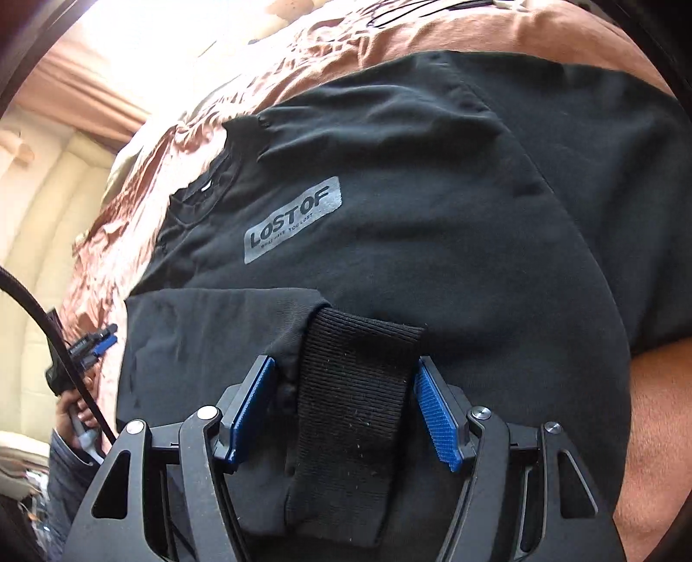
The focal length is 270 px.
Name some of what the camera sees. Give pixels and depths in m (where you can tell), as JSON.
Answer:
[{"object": "dark cable", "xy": [39, 311]}, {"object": "sweatshirt", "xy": [476, 195], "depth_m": 0.121}]

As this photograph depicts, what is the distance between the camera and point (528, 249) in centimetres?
10.3

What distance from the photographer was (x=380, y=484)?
99 millimetres

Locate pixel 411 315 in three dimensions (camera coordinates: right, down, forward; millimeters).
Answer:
(32, 10, 124)

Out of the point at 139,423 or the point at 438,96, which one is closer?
the point at 139,423

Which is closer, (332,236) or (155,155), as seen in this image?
(332,236)

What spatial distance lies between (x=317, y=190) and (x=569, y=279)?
16.4cm

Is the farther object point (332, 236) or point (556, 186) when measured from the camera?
point (332, 236)

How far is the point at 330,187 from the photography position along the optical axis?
6.90 inches

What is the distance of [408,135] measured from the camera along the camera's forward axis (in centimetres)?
14.4

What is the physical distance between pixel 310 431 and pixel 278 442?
0.128 ft

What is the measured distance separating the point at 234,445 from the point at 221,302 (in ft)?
0.467

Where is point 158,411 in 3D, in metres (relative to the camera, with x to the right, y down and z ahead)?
(-0.179, 0.113, 0.201)

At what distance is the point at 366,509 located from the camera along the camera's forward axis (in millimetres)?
96

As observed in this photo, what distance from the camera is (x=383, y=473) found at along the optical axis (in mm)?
100

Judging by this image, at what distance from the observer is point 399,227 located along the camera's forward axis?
0.458 ft

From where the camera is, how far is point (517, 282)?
0.103 meters

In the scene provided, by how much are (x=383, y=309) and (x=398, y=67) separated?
19.3cm
